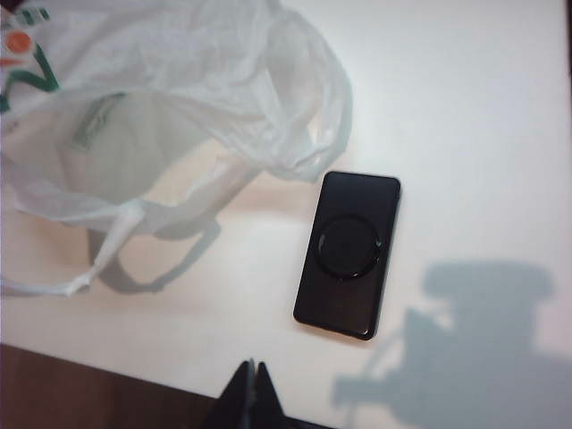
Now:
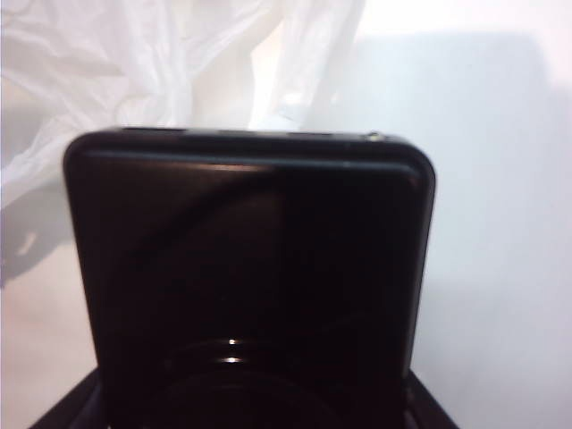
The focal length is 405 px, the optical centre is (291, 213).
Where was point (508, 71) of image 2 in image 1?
[379, 132]
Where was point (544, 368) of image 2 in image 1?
[407, 265]
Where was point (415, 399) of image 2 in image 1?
on the gripper
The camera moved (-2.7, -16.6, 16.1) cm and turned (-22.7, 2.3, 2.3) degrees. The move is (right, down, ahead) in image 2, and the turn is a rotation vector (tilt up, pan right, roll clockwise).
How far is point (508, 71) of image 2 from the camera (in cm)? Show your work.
Same point in image 1: (379, 132)
Lens distortion: small
Without the rotation = (379, 132) rotated by (22.7, -2.3, -2.3) degrees = (369, -63)
Parallax in x = 369 - 508 = -139 px
Pixels from centre = 369 - 291 = 78 px
Depth = (focal length * move right - pixels from centre * move ahead) / parallax = (405 * (-2.7) - 78 * 16.1) / (-139) = (-1093.5 - 1255.8) / (-139) = -2349.3 / (-139) = 16.9 cm
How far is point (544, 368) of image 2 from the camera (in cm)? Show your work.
Same point in image 1: (407, 265)
Lens distortion: small
Without the rotation = (407, 265) rotated by (22.7, -2.3, -2.3) degrees = (391, 97)
Parallax in y = 97 - 368 = -271 px
Pixels from centre = 97 - 213 = -116 px
Depth = (focal length * move down - pixels from centre * move ahead) / parallax = (405 * (-16.6) - (-116) * 16.1) / (-271) = (-6723 - (-1867.6)) / (-271) = -4855.4 / (-271) = 17.9 cm
